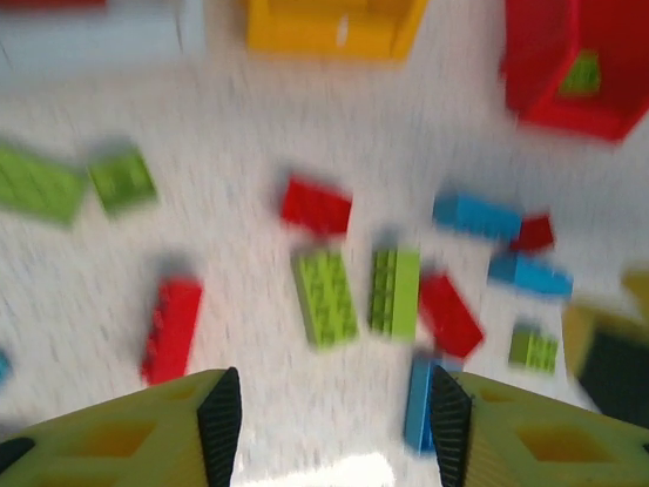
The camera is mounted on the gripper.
If a loop walks image rows from top to bottom, which of the red lego seen at x=180, y=296 or the blue lego seen at x=459, y=211 does it hit first?
Answer: the blue lego
Which direction, right or left, should a viewer glance to move from the green lego seen at x=7, y=176 over to the blue lego seen at x=459, y=211 in this picture?
Answer: right
Taking horizontal pixel position as a number rising toward the right, does the red lego seen at x=180, y=296 score higher than the blue lego seen at x=459, y=211?
Answer: no
Ranked by vertical place in the image, with rank 1 nearest the top edge, which of the blue lego seen at x=459, y=211 or the red lego seen at x=180, y=296 has the higher-numbered rank?
Answer: the red lego
